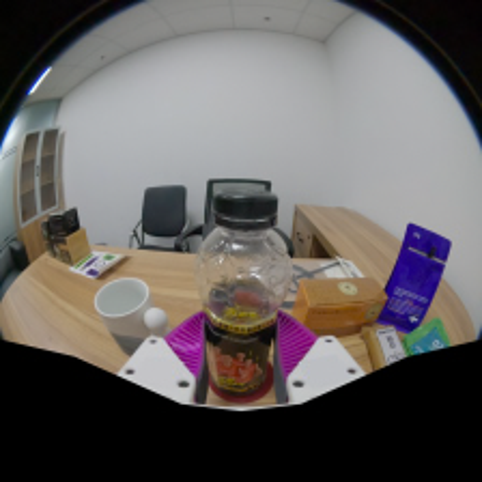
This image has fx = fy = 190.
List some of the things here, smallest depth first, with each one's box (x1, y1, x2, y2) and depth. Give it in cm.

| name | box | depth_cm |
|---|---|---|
| small brown box | [293, 278, 387, 336] | 23.3 |
| white mug | [95, 278, 168, 355] | 24.8 |
| black office chair | [174, 179, 295, 258] | 120.0 |
| black office chair | [129, 185, 189, 252] | 130.5 |

